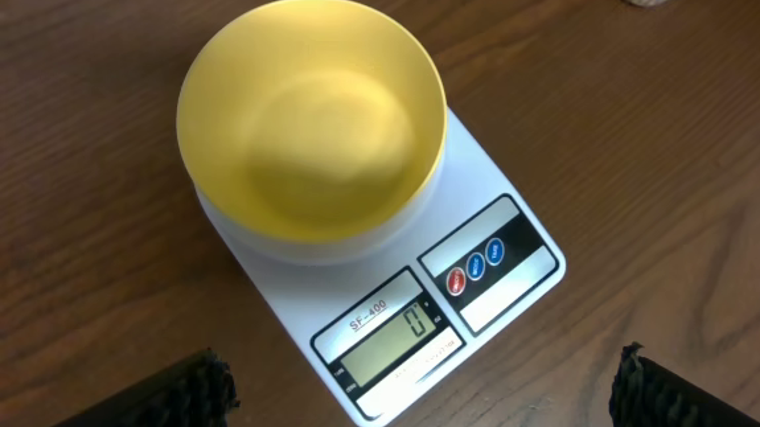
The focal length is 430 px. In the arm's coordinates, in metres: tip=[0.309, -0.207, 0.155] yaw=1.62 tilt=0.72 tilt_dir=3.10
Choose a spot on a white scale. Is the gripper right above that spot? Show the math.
White scale: at (389, 315)
Spot straight below the gripper: (403, 359)
Error right in the image ≈ -0.008 m
Error up in the image ≈ 0.023 m
Image right, in the arm's axes = (cos(yaw), sin(yaw)) = (cos(1.62), sin(1.62)) = (-0.049, 0.999)
Image up, in the arm's axes = (-sin(yaw), cos(yaw)) = (-0.999, -0.049)
Move = error right × image right + error up × image up = -0.008 × (-0.049, 0.999) + 0.023 × (-0.999, -0.049) = (-0.023, -0.009) m
New position = tip + move = (0.309, -0.207) + (-0.023, -0.009) = (0.286, -0.216) m
Distance to move = √((-0.023)² + (-0.009)²) = 0.025 m
Lined up (within 0.02 m)? 0.025 ≥ 0.02, so no
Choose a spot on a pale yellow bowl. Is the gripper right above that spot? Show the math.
Pale yellow bowl: at (312, 109)
Spot straight below the gripper: (403, 359)
Error right in the image ≈ -0.054 m
Error up in the image ≈ 0.132 m
Image right, in the arm's axes = (cos(yaw), sin(yaw)) = (cos(1.62), sin(1.62)) = (-0.049, 0.999)
Image up, in the arm's axes = (-sin(yaw), cos(yaw)) = (-0.999, -0.049)
Move = error right × image right + error up × image up = -0.054 × (-0.049, 0.999) + 0.132 × (-0.999, -0.049) = (-0.129, -0.060) m
New position = tip + move = (0.309, -0.207) + (-0.129, -0.060) = (0.180, -0.267) m
Distance to move = √((-0.129)² + (-0.060)²) = 0.142 m
Lined up (within 0.02 m)? 0.142 ≥ 0.02, so no
